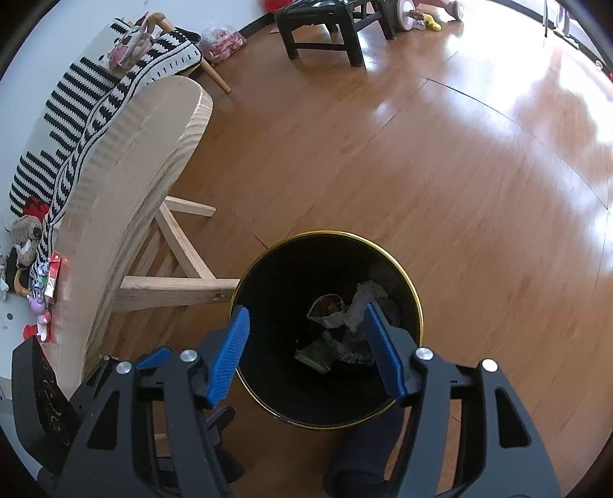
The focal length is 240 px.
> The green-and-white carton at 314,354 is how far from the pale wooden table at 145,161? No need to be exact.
Somewhere around 41 centimeters.
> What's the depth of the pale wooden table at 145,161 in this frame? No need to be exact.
Somewhere near 16 centimeters.
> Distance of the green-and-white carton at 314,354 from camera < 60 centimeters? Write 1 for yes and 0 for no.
1
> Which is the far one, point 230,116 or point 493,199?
Point 230,116, I'd say.
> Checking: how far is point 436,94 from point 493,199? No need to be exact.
roughly 41 centimeters
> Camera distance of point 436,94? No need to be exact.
About 56 centimeters from the camera.
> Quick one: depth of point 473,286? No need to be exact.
I'd estimate 41 centimeters.
